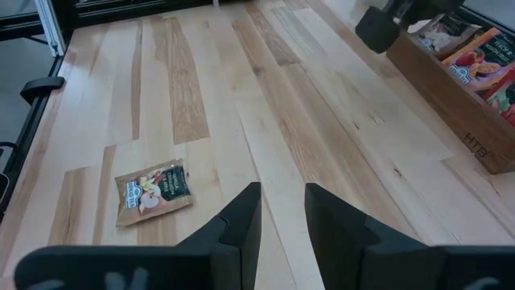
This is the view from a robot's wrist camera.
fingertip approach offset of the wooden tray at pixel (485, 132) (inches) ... 6.6
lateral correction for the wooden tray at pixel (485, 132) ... right
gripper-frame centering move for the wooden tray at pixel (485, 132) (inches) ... right by 9.1, down by 1.1
